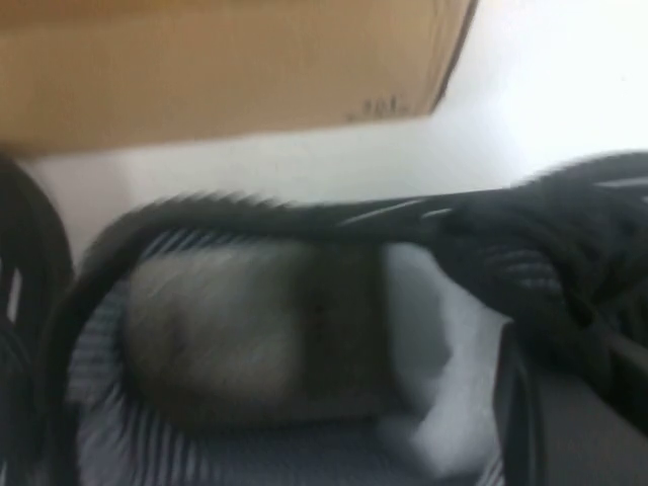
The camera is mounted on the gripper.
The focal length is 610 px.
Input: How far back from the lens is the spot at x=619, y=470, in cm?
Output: Around 6.8 cm.
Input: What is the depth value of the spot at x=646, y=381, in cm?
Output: Around 9.1 cm.
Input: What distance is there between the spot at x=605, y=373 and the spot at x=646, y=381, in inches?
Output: Around 0.2 in.
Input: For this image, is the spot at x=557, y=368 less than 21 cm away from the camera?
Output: Yep.
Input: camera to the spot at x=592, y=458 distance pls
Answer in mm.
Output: Around 71 mm.
